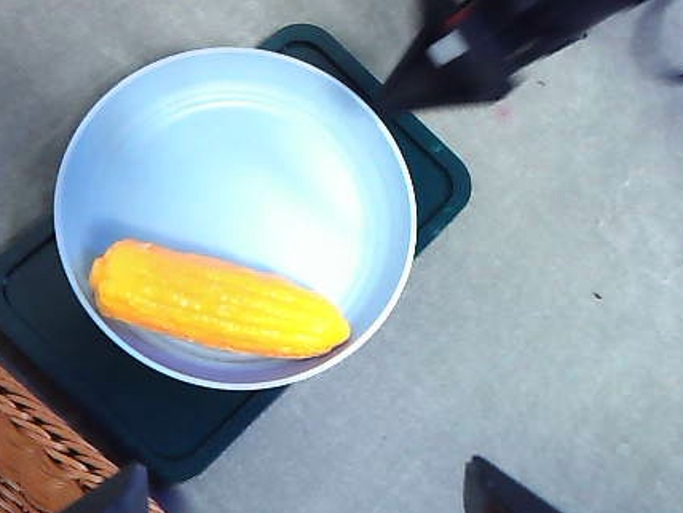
how far between the light-blue plate @ column 249, row 144 and the bumpy orange-yellow corn @ column 219, row 299
Roughly is fine. Reply in plain English. 5 inches
What's farther from the viewpoint: the light-blue plate @ column 249, row 144 or the bumpy orange-yellow corn @ column 219, row 299? Reply in plain English. The light-blue plate.
What's the distance from my viewpoint to the spot at pixel column 334, row 283? Roughly is fine. Reply in plain English. Approximately 17 inches.
Could you estimate how far the spot at pixel column 394, row 262 is from the camera? Roughly is fine. Reply in plain English. Looks like 17 inches.
